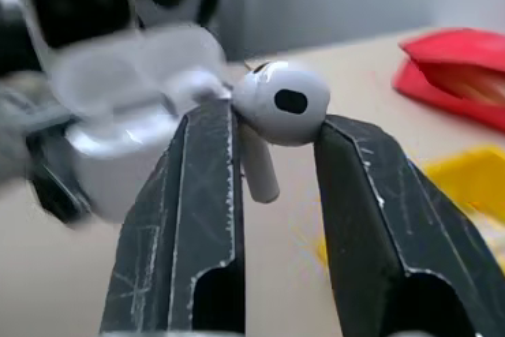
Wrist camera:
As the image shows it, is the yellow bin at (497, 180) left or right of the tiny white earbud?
right
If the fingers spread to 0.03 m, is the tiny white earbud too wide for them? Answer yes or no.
no
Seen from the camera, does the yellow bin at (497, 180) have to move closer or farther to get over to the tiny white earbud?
closer
